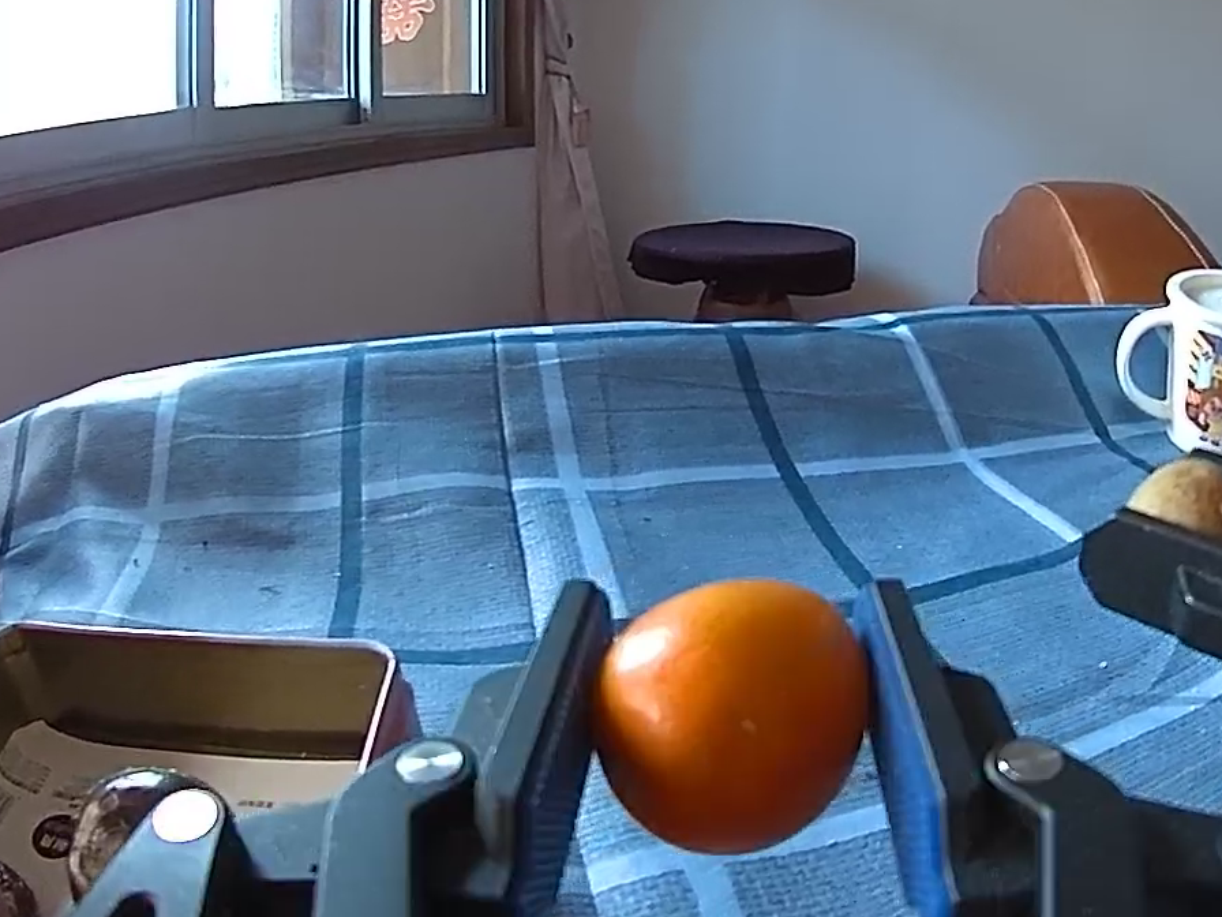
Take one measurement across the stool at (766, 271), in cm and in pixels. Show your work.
Physical span ≈ 58.3 cm
Edge pixels: (632, 271), (857, 271)
Apparent span = 857 - 632 = 225 px
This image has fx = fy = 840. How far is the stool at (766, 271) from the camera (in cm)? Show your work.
Distance from the camera = focal length × physical span / apparent span = 840 × 58.3 / 225 = 217.7 cm
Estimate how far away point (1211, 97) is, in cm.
213.9
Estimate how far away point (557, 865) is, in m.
0.078
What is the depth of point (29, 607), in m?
0.260
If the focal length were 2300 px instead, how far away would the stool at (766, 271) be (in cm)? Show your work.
Distance from the camera = focal length × physical span / apparent span = 2300 × 58.3 / 225 = 596.0 cm
